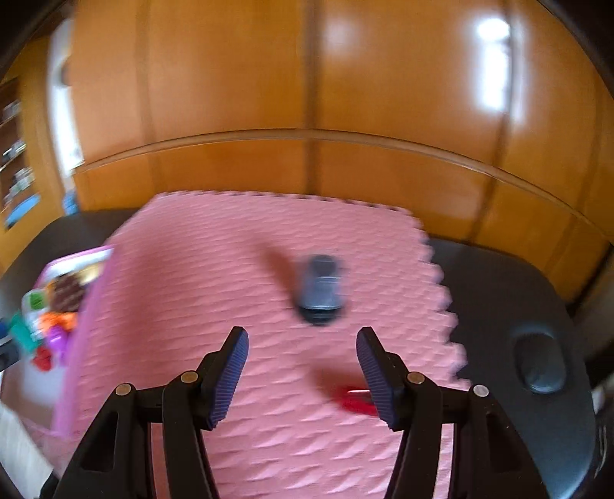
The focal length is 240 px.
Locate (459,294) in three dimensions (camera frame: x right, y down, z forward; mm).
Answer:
(232, 40, 290)

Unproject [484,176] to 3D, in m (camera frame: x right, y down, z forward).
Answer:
(0.374, -0.187, 0.349)

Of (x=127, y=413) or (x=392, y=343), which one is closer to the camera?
(x=127, y=413)

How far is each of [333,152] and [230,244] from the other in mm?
250

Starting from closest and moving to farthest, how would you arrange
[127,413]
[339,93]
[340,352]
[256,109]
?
[127,413], [340,352], [339,93], [256,109]

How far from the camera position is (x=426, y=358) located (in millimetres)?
210

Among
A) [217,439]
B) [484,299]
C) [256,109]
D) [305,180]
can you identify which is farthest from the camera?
[305,180]

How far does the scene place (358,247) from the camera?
13.55 inches

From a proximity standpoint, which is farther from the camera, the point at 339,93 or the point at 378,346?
the point at 339,93

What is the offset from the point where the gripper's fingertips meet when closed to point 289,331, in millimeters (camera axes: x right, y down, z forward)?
(-15, 29, 109)

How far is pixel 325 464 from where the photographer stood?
139 mm

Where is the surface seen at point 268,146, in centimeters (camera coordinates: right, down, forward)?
(-6.5, -23.2, 40.8)

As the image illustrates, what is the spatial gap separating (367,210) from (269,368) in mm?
337

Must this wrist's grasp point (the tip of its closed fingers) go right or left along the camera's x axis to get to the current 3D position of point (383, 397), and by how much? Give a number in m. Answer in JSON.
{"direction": "right", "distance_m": 0.029}

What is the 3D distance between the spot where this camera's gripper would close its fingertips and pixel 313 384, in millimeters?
96

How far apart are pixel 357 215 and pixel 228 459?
0.40 m

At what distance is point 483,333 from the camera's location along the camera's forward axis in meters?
0.24

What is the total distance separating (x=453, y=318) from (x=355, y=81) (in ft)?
1.30

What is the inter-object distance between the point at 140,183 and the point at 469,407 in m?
0.71

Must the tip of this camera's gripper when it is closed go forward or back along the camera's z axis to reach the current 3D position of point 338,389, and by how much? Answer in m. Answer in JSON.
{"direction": "forward", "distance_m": 0.062}

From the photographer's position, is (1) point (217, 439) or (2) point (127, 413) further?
(1) point (217, 439)

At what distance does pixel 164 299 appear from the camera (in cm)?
26.0

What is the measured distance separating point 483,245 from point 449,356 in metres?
0.39

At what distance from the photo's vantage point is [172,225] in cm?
38.2

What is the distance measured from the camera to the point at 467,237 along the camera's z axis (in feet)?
1.47

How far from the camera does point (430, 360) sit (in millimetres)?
207

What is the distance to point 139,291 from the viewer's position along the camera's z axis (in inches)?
10.43
